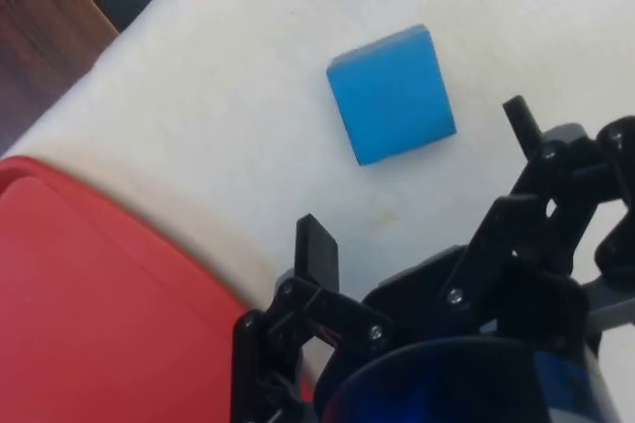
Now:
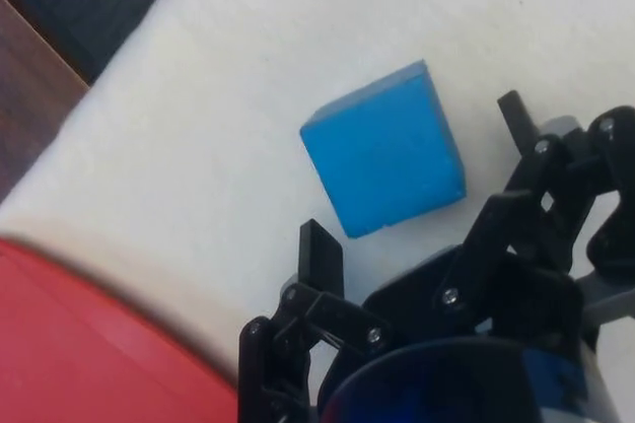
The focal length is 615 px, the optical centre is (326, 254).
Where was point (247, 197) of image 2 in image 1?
[261, 133]
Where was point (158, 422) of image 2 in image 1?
[162, 336]
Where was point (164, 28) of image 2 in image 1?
out of view
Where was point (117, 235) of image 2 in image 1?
[140, 162]
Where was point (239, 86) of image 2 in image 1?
[264, 35]
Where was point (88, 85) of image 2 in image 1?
[115, 27]
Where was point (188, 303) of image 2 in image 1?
[200, 227]
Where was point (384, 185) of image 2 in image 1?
[392, 121]
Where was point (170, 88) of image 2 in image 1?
[202, 32]
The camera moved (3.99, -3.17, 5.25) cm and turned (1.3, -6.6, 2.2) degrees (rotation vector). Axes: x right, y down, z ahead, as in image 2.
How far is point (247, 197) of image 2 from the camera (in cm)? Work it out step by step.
Match in image 1: (261, 133)
Lens distortion: small
Without the rotation = (261, 133) rotated by (-1.3, 6.6, -2.2) degrees = (328, 149)
Shift in x = 328 − 247 = 81 px
Pixels from centre = 328 − 326 = 2 px
Depth = (focal length × move right − pixels from centre × move ahead) / shift = (615 × 3.99 − 2 × 5.25) / 81 = (2453.85 − 10.5) / 81 = 2443.35 / 81 = 30.2 cm
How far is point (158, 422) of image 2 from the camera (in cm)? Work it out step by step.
Match in image 1: (162, 336)
Lens distortion: small
Without the rotation = (162, 336) rotated by (-1.3, 6.6, -2.2) degrees = (239, 353)
Shift in x = 239 − 158 = 81 px
Pixels from centre = 239 − 326 = -87 px
Depth = (focal length × move right − pixels from centre × move ahead) / shift = (615 × 3.99 − (-87) × 5.25) / 81 = (2453.85 − (-456.75)) / 81 = 2910.6 / 81 = 35.9 cm
